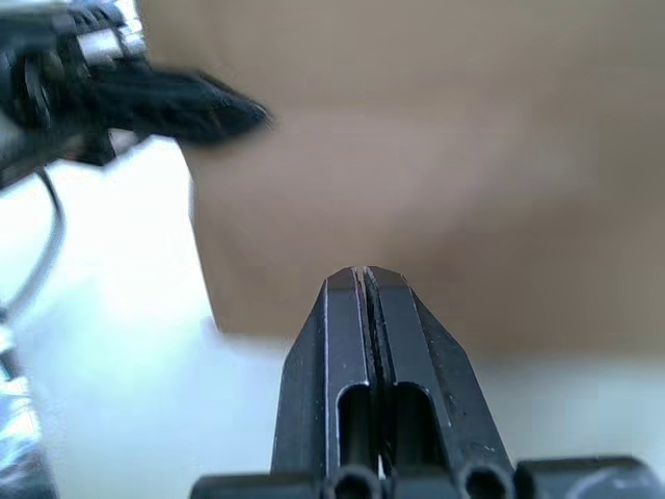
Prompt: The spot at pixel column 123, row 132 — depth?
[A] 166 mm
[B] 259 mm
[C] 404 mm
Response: [A]

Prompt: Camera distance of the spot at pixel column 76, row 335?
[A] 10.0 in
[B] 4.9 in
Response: [A]

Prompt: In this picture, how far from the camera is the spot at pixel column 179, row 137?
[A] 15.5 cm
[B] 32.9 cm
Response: [A]

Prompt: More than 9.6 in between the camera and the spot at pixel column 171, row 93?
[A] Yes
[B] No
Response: [B]

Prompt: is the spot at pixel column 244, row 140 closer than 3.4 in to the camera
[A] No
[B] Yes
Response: [A]

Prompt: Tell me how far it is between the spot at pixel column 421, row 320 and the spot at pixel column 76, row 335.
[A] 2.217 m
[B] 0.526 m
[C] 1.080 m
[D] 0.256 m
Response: [D]

